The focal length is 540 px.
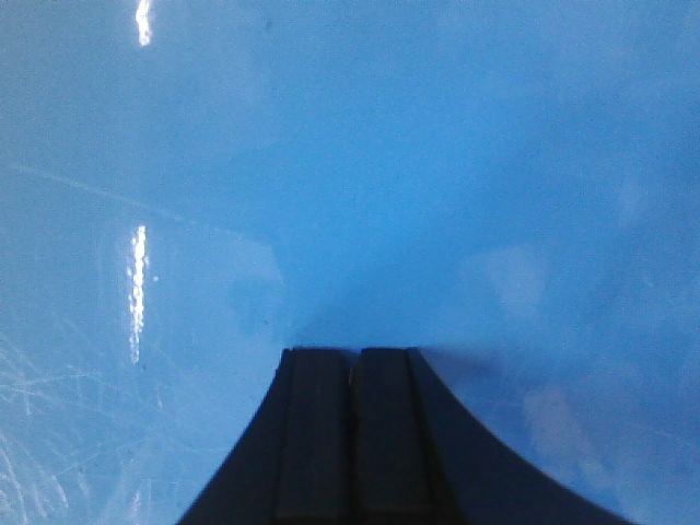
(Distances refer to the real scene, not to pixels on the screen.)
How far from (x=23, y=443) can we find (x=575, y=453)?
12.0 cm

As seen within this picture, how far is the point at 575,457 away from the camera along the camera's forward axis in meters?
0.120

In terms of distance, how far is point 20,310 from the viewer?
0.114 m

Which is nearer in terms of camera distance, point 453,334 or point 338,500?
point 338,500

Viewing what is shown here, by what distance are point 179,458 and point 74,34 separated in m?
0.090

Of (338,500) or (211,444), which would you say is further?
(211,444)

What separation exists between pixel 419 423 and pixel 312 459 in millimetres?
19

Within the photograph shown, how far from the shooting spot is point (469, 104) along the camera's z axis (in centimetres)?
10.5

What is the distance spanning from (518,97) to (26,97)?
0.306ft

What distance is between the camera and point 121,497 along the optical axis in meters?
0.125

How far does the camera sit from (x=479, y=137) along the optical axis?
0.351ft

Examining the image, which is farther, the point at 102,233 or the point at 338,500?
the point at 102,233

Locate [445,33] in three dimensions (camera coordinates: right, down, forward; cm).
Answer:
(1.7, -3.9, 10.1)

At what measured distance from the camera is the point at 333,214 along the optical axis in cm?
11.1

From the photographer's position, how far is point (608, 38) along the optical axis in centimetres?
10.0

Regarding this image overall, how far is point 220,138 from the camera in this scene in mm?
108

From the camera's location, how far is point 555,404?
11.7cm

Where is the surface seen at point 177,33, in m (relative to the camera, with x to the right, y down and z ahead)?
(-0.032, -0.039, 0.101)

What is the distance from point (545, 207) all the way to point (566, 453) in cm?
5.4

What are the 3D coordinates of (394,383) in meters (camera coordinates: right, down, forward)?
(0.008, 0.025, 0.097)

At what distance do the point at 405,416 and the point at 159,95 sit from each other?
7.4cm
